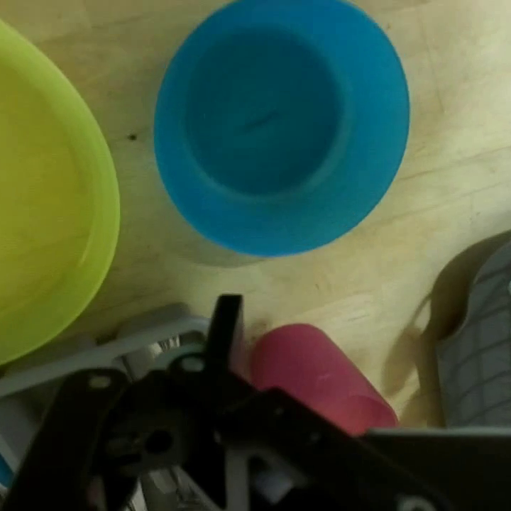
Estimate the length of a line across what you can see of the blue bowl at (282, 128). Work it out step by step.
Physical span ≈ 11.8 cm
Opposite edges: (153, 132), (409, 132)
Span in pixels = 409 - 153 = 256 px
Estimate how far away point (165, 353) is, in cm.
29.4
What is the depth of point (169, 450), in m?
0.115
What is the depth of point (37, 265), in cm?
27.6
